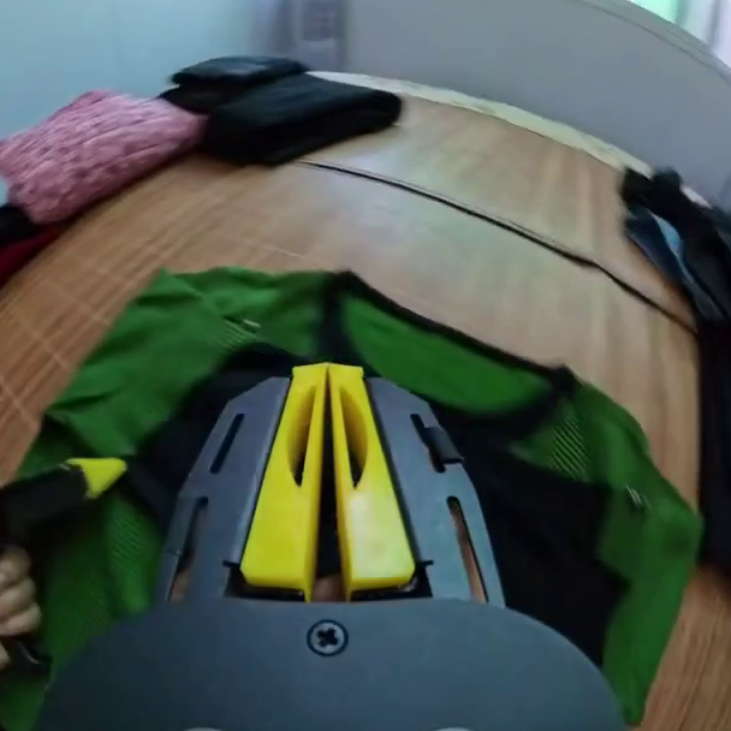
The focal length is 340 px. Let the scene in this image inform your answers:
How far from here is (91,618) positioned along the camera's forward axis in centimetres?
15.4

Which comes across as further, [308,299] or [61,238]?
[61,238]

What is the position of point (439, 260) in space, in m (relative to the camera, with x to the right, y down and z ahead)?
(0.089, -0.126, 0.390)

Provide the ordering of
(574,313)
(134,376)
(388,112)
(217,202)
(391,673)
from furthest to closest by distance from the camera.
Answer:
1. (388,112)
2. (217,202)
3. (574,313)
4. (134,376)
5. (391,673)

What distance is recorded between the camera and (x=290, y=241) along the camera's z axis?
399 millimetres

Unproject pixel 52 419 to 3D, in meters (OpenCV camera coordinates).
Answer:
(-0.288, 0.045, 0.223)

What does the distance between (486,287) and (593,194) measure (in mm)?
485

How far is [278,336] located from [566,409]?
27.2cm

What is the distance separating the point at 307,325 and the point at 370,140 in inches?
20.68

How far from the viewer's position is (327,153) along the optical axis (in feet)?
1.842

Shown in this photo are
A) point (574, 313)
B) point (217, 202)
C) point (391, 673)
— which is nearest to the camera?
point (391, 673)

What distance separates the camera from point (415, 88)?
3.267ft

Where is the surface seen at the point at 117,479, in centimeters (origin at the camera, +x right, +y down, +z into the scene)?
(-20.0, 9.0, 21.6)

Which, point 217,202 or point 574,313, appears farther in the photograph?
point 217,202

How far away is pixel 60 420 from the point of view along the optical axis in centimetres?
22.4

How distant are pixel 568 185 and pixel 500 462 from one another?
63.7 centimetres

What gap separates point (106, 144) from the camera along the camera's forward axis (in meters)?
0.432

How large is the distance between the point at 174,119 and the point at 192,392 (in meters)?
0.654

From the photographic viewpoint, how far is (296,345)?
11.87 inches

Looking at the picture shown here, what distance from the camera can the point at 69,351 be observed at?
11.54 inches

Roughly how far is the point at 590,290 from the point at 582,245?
4.19 inches

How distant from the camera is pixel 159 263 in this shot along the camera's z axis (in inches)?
14.84

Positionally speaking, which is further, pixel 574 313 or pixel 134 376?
pixel 574 313
